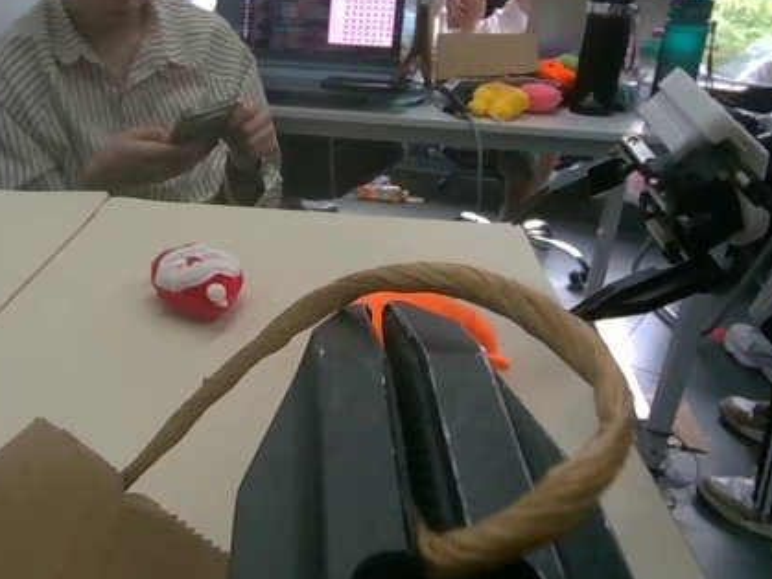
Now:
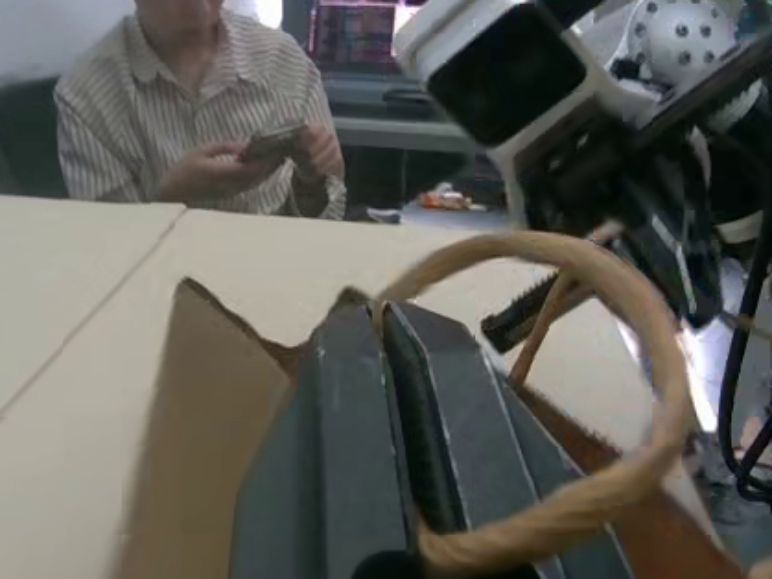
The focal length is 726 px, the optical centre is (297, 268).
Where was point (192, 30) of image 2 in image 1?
[119, 10]
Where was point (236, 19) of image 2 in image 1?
[166, 0]
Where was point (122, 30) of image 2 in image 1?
[43, 9]
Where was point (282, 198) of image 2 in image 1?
[216, 187]
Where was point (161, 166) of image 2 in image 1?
[86, 153]
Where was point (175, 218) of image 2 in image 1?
[98, 205]
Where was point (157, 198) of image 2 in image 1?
[81, 185]
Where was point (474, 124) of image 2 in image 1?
moved
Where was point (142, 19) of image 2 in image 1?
out of view
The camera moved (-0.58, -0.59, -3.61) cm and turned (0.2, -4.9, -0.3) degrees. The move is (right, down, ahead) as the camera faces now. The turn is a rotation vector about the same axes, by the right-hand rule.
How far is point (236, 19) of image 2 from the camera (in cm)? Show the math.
Match in image 1: (166, 0)
Lens distortion: small
Corrected for the turn = (166, 0) rotated by (-0.2, 4.9, 0.3) degrees = (231, 5)
Shift in y = 5 - 19 = -14 px
Pixels from centre = 5 - 268 = -263 px
Depth = (focal length × move down - pixels from centre × move ahead) / shift = (726 × (-0.59) - (-263) × (-3.61)) / (-14) = (-428.34 - 949.43) / (-14) = -1377.77 / (-14) = 98.4 cm
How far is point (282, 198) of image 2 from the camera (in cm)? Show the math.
Match in image 1: (216, 187)
Lens distortion: small
Corrected for the turn = (216, 187) rotated by (-0.2, 4.9, 0.3) degrees = (279, 190)
Shift in y = 190 - 198 = -8 px, too small to triangulate
Estimated depth ≈ 102.8 cm
